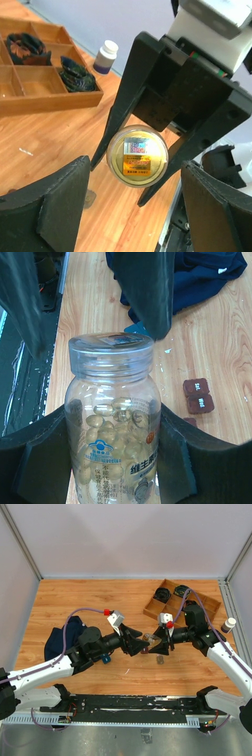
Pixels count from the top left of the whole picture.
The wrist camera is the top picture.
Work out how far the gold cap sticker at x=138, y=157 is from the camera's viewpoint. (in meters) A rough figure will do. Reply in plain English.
It's 0.14 meters away.
